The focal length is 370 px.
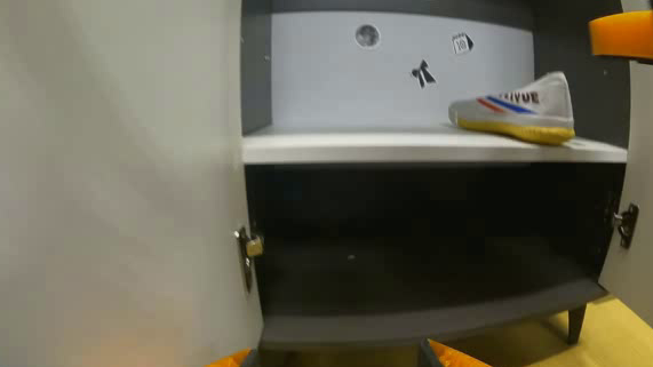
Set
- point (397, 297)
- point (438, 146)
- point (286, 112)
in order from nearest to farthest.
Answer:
point (438, 146) < point (397, 297) < point (286, 112)

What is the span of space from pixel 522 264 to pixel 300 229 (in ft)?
1.105

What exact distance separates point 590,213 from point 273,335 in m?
0.436

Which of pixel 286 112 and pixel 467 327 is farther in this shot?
pixel 286 112

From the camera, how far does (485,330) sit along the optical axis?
31.8 centimetres

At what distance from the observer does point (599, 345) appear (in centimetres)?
37.1

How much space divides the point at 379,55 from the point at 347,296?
0.395m

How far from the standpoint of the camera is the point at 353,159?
0.282m

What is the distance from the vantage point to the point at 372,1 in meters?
0.494

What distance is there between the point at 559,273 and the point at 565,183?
159mm

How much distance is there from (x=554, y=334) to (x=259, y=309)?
43.2 cm

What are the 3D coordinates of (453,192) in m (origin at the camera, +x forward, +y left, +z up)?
(0.575, -0.209, -0.018)

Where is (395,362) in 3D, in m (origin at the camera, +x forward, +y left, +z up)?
(0.427, -0.090, -0.273)

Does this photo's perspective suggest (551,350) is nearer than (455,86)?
Yes

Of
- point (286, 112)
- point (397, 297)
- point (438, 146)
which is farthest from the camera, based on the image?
point (286, 112)

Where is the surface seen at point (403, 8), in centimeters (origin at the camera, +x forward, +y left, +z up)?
(50.2, -11.9, 31.1)

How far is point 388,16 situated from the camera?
504 mm

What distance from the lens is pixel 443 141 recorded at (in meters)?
0.304

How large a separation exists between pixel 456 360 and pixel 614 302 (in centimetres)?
59.0

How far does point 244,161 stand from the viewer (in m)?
0.283

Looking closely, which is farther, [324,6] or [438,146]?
[324,6]

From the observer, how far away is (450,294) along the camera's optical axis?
0.382m

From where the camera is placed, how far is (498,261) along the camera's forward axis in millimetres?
452
